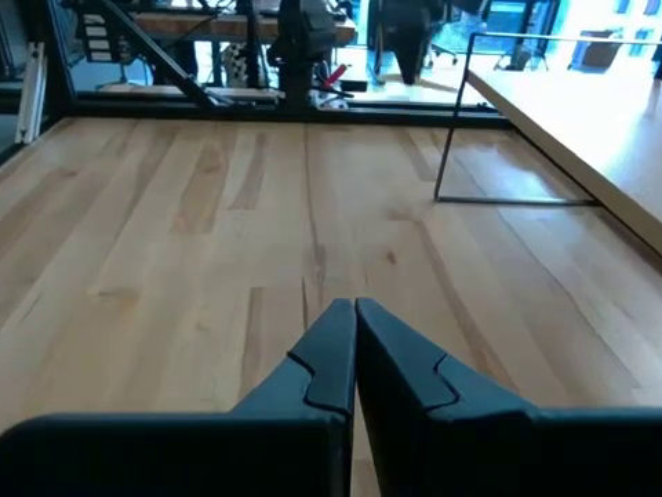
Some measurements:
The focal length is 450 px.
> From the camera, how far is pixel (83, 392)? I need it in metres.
Approx. 0.278 metres.
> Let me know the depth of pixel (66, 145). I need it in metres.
Approx. 0.591 metres.
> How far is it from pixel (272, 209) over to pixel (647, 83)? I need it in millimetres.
Approx. 387 millimetres.
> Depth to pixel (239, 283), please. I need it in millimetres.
Approx. 378 millimetres.
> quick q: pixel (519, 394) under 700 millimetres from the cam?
Yep.
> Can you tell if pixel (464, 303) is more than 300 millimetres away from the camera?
Yep.
